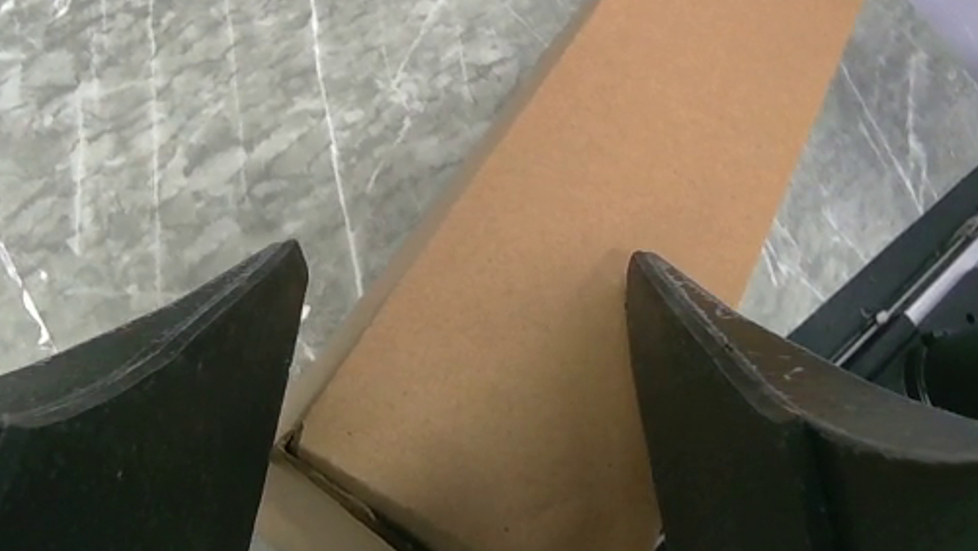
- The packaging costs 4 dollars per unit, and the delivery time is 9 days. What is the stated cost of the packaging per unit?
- 4 dollars.
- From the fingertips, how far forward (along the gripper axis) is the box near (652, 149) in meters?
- 0.034m.
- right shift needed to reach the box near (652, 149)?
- Yes.
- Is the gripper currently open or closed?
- The gripper is open.
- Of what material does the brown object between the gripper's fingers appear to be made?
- Brown cardboard.
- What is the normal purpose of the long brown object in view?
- It is a box, which is normally used for storing, protecting or transporting items.
